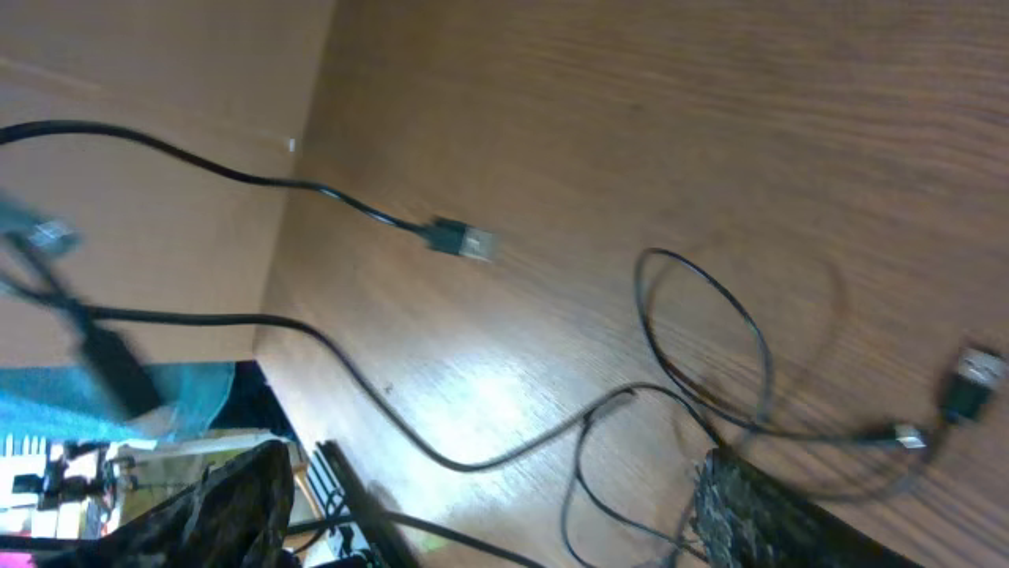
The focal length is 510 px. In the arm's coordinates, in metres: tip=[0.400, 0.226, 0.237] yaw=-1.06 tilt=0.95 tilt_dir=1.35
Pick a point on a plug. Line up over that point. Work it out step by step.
Plug: at (457, 239)
Where the gripper would land: (843, 400)
Gap right in the picture ≈ -0.317 m
Gap up in the picture ≈ 0.138 m
Picture right, in the arm's axes = (cos(yaw), sin(yaw)) = (cos(-1.06), sin(-1.06)) = (0.489, -0.872)
Picture up, in the arm's axes = (-sin(yaw), cos(yaw)) = (0.872, 0.489)
Move = gap right * picture right + gap up * picture up = -0.317 * (0.489, -0.872) + 0.138 * (0.872, 0.489) = (-0.035, 0.344) m
Goal = tip + move = (0.400, 0.226) + (-0.035, 0.344) = (0.365, 0.570) m
Distance to move = sqrt((-0.035)^2 + 0.344^2) = 0.346 m
Lined up to begin with (within 0.02 m)? 0.346 >= 0.02, so no
